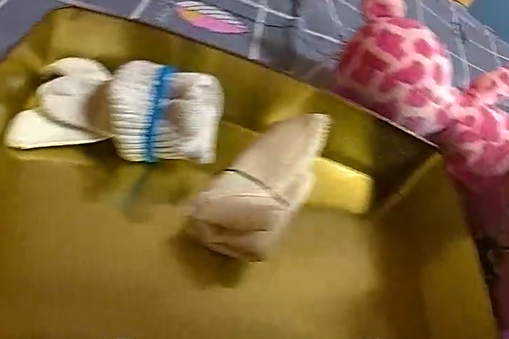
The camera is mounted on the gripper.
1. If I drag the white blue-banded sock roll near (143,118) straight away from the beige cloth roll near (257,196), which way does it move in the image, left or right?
Left.
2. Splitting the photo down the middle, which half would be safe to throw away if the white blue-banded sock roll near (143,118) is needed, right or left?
Right.
